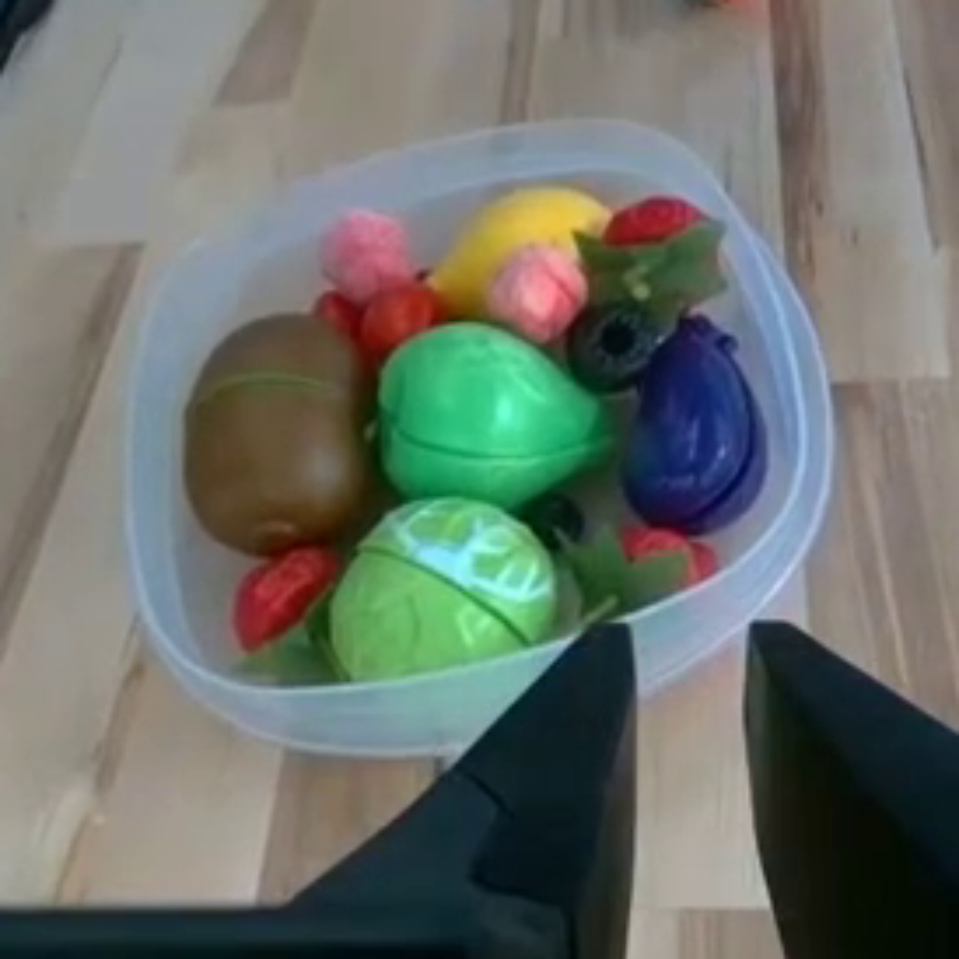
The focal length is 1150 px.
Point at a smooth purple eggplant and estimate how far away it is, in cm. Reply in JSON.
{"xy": [694, 467], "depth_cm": 27.8}
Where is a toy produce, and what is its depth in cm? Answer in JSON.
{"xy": [281, 467], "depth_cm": 28.4}
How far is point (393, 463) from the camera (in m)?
0.290
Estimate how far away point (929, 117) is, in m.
0.377
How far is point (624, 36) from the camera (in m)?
0.423
